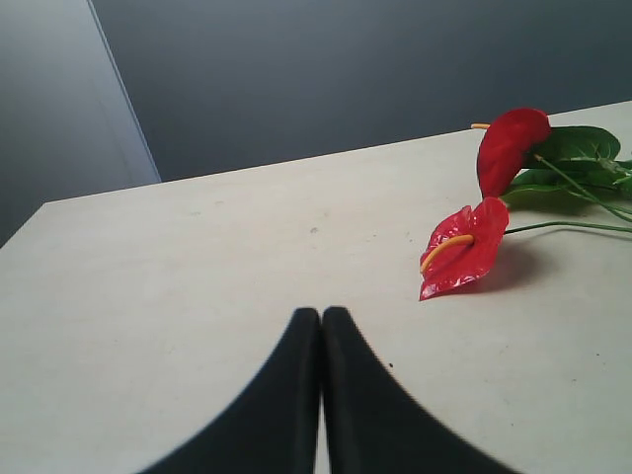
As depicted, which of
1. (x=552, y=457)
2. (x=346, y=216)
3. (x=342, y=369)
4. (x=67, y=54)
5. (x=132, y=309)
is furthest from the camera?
(x=67, y=54)

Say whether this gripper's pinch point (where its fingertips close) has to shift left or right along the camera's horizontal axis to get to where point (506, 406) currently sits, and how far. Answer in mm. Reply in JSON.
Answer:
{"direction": "right", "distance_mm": 120}

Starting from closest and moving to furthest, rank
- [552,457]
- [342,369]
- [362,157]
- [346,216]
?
1. [342,369]
2. [552,457]
3. [346,216]
4. [362,157]

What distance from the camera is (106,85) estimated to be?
3.361 feet

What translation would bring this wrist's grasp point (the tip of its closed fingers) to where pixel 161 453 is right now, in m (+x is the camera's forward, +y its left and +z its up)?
(0.202, 0.102, -0.125)

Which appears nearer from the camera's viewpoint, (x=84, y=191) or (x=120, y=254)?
(x=120, y=254)

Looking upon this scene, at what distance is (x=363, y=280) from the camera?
0.45 m

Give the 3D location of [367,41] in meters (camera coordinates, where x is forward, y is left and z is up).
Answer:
(1.014, -0.111, 0.359)

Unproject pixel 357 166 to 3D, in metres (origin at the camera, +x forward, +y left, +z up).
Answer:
(0.666, -0.060, 0.067)

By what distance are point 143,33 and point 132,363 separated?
0.78m

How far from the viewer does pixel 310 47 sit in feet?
3.33

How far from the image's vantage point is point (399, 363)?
1.158 ft

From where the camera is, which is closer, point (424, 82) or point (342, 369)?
point (342, 369)

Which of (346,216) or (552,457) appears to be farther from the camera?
(346,216)

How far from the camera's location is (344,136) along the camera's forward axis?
112.6 cm

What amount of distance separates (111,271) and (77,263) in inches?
2.26

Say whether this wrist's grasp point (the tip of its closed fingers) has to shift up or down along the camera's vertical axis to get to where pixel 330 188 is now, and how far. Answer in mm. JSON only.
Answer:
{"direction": "up", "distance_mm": 67}

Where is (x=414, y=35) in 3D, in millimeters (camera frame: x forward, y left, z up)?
(1012, -207, 373)

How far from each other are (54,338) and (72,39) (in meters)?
0.73

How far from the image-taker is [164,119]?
1.07 metres

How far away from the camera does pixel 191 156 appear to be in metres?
1.12

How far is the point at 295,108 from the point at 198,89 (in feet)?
0.69

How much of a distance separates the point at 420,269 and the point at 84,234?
434mm

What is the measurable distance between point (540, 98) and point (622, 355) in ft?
2.90

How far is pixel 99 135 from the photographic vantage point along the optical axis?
1068 millimetres

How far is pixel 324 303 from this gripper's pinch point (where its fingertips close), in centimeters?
30.7

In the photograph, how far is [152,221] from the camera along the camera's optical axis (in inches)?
24.69
